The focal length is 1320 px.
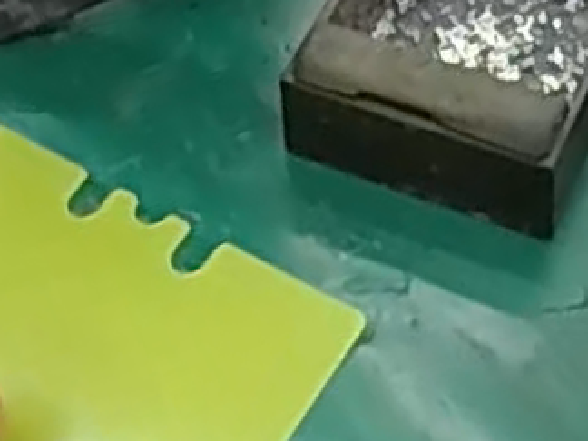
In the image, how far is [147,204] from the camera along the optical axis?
352mm

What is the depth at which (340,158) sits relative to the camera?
0.35 m

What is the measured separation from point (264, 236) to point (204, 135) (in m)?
0.04

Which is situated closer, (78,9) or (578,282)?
(578,282)

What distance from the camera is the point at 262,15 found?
0.39m

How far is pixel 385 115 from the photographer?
0.33 meters

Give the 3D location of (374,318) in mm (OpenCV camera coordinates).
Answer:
(20, 24, 326)

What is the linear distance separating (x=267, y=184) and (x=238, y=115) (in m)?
0.03

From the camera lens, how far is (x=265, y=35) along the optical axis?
382mm

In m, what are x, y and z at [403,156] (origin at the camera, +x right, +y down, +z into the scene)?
(0.028, -0.016, 0.336)

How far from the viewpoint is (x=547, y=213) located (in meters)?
0.34

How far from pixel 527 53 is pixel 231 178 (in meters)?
0.09

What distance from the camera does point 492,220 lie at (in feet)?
1.11

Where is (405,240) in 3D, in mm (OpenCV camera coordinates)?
(29, 5, 341)

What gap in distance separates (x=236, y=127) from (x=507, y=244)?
0.272 ft

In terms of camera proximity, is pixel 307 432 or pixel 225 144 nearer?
pixel 307 432

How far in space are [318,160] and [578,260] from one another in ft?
0.24

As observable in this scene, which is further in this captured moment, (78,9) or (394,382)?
(78,9)

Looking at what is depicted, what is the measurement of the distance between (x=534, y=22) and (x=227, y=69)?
0.09 meters

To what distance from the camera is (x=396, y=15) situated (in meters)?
0.38

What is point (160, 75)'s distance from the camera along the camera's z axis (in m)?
0.38
